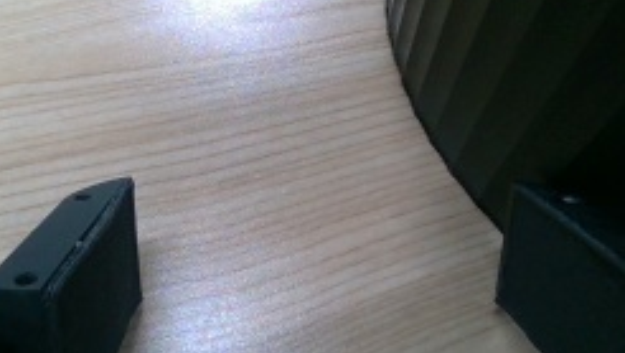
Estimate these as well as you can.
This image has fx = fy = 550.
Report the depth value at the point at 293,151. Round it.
12cm.
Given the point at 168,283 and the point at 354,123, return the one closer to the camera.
The point at 168,283.
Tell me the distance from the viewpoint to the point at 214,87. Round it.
13cm.
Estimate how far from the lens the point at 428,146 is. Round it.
13cm.
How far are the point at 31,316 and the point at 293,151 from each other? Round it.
7cm.
